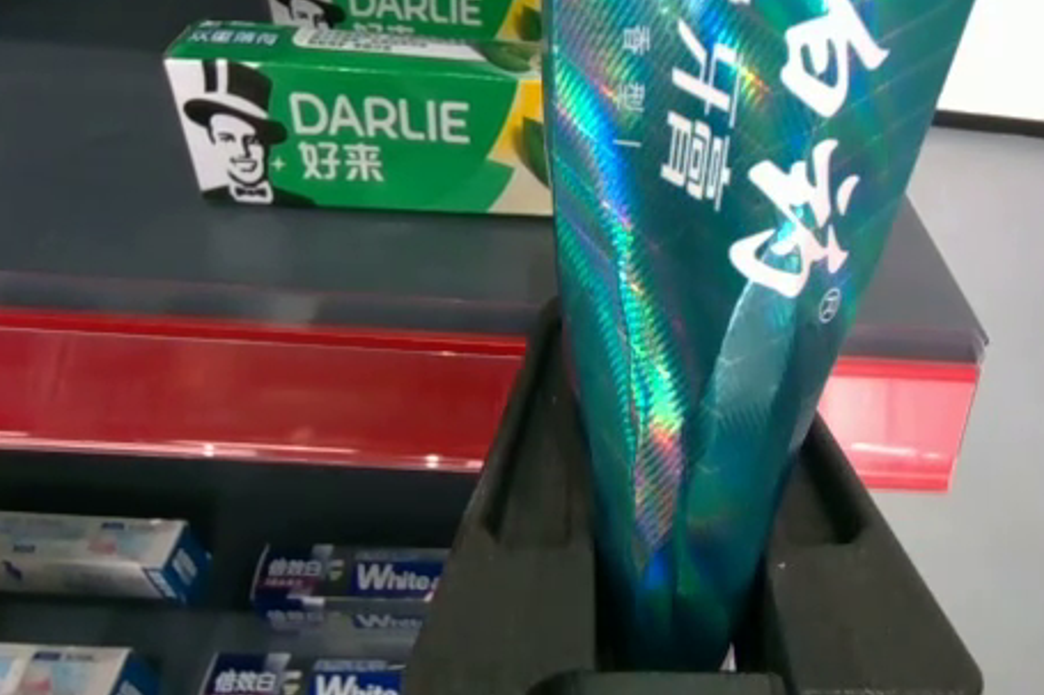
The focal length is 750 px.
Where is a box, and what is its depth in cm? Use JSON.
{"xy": [336, 120], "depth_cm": 23.3}
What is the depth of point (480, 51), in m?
0.23
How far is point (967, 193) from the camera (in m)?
1.97
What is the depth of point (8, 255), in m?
0.22
